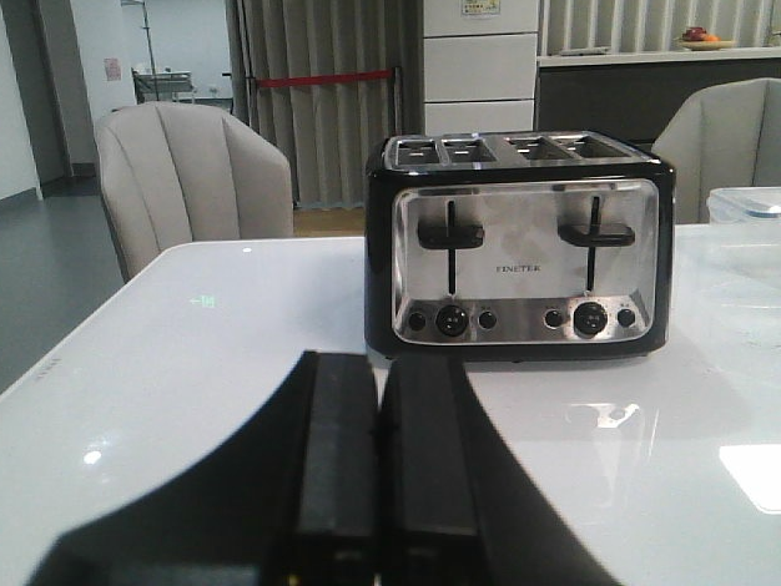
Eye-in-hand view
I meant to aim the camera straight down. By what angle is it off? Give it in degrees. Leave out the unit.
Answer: 68
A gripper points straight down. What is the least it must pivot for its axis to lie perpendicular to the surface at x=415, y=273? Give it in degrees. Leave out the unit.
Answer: 85
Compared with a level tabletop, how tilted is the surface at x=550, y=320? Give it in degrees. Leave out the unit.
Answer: 69
